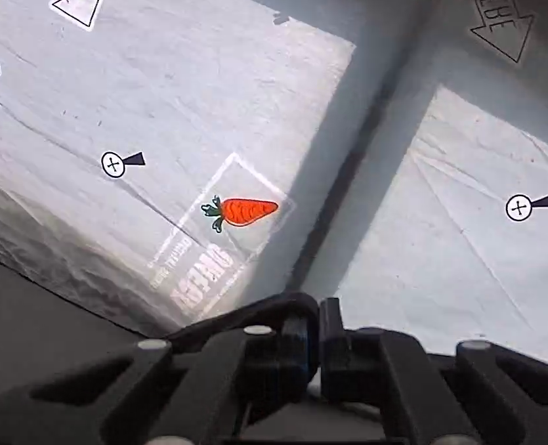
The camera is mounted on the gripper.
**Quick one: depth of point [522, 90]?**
approximately 41.6 centimetres

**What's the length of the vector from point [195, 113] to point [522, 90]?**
approximately 32.0 centimetres

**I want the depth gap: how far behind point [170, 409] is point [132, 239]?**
approximately 45.6 centimetres

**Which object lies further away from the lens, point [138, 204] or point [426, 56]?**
point [138, 204]

